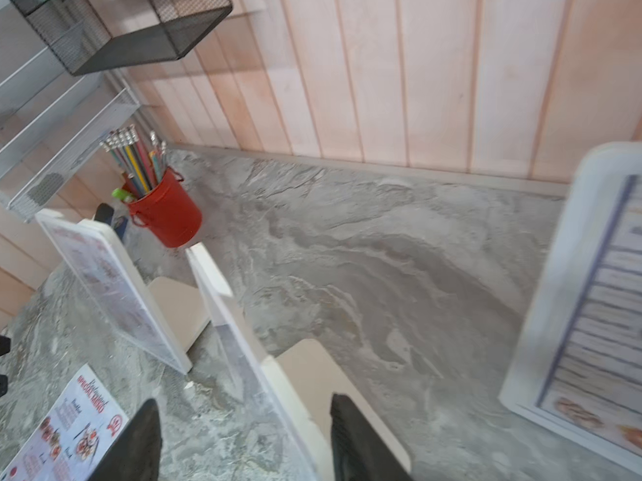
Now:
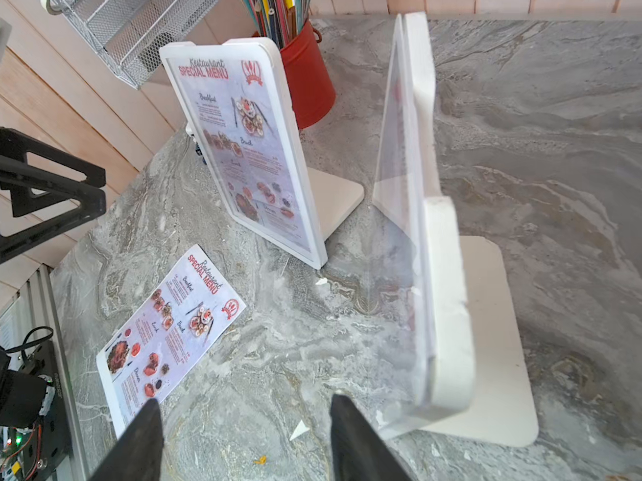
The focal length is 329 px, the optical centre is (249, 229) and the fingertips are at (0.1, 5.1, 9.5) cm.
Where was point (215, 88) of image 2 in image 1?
[79, 246]
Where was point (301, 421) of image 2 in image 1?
out of view
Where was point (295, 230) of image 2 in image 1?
[161, 346]
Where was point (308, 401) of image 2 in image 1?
out of view
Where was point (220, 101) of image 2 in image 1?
[85, 255]
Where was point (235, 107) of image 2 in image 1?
[96, 261]
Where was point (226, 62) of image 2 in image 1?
[83, 235]
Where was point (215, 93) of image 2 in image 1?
[81, 249]
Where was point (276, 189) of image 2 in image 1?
[140, 317]
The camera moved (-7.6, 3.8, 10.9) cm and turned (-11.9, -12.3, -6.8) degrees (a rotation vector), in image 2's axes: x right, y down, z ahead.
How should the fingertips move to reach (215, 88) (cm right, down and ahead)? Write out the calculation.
Match in image 1: (79, 246)
Lens distortion: small, but non-square pixels can throw off triangulation
Depth ≈ 29.5 cm
Right of the camera ≈ -3.1 cm
Down from the camera ≈ -11.8 cm
From the fingertips = (right, down, depth) − fingertips = (-3.1, -11.8, 29.5) − (0.1, 5.1, 9.5) = (-3.2, -16.9, 20.0) cm
Between the fingers? no
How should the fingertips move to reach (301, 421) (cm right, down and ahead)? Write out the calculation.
Match in image 1: out of view, so can't triangulate
Depth ≈ 29.4 cm
Right of the camera ≈ 4.7 cm
Down from the camera ≈ 16.0 cm
From the fingertips = (right, down, depth) − fingertips = (4.7, 16.0, 29.4) − (0.1, 5.1, 9.5) = (4.6, 10.9, 19.9) cm
Between the fingers? no
